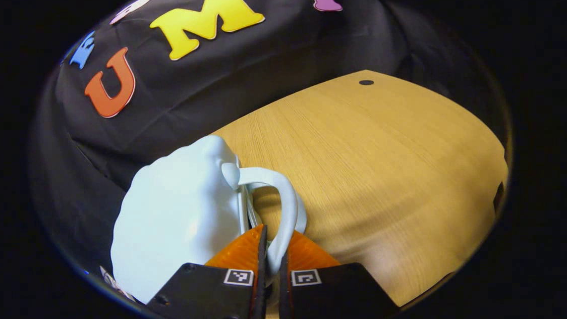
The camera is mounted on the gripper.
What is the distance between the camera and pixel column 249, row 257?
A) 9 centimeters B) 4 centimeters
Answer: A
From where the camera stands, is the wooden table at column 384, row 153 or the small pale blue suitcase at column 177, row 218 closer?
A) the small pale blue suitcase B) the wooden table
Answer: A
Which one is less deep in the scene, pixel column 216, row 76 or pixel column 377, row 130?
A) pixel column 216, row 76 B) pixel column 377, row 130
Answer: B
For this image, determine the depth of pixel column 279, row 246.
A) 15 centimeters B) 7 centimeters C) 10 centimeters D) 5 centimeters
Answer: C
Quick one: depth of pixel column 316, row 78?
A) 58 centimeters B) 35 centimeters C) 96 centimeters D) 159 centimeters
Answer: A
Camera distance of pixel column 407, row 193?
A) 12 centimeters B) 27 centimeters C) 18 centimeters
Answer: C
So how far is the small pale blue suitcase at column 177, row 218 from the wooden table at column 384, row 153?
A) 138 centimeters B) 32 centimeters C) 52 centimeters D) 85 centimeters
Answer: B
